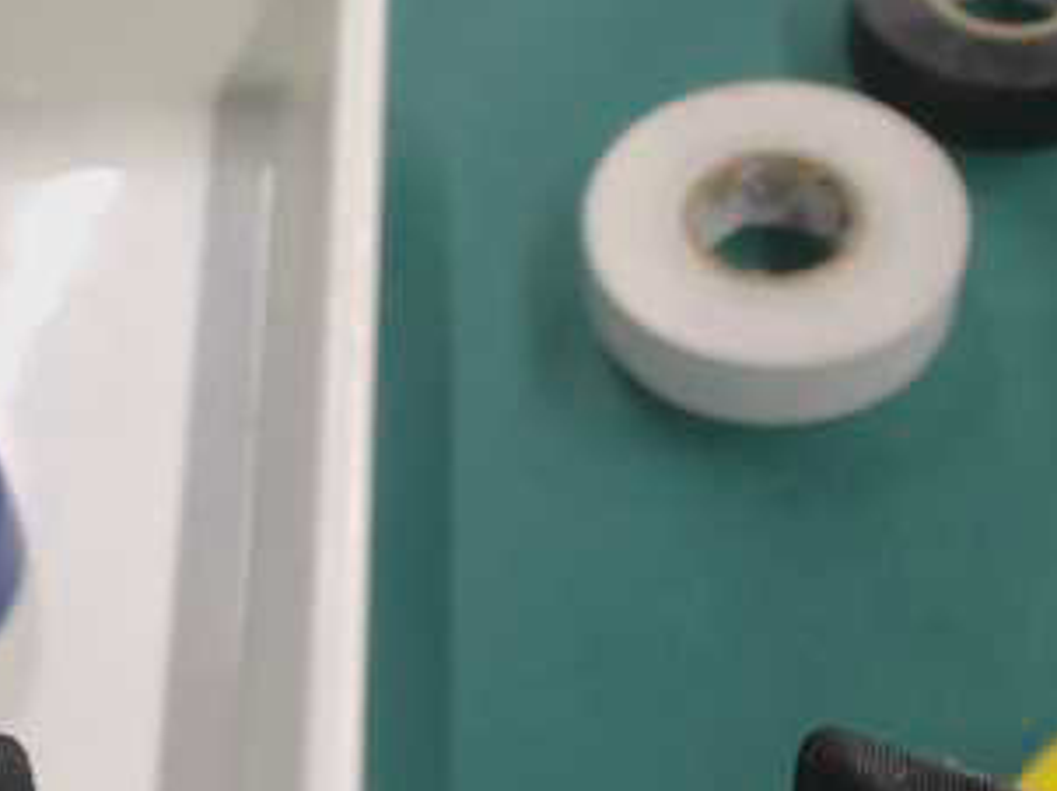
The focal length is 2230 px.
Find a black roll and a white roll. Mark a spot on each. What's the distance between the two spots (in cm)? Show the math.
Black roll: at (1009, 1), depth ≈ 49.2 cm
White roll: at (768, 176), depth ≈ 46.0 cm
Offset in the image plane ≈ 7.5 cm
Depth offset = 49.2 − 46.0 = 3.2 cm
Total distance = √(offset in the image plane² + depth offset²) = √(7.5² + 3.2²) = 8.2 cm
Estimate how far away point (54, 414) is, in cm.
45.5
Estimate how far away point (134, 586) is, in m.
0.431
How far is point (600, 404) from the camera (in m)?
0.447
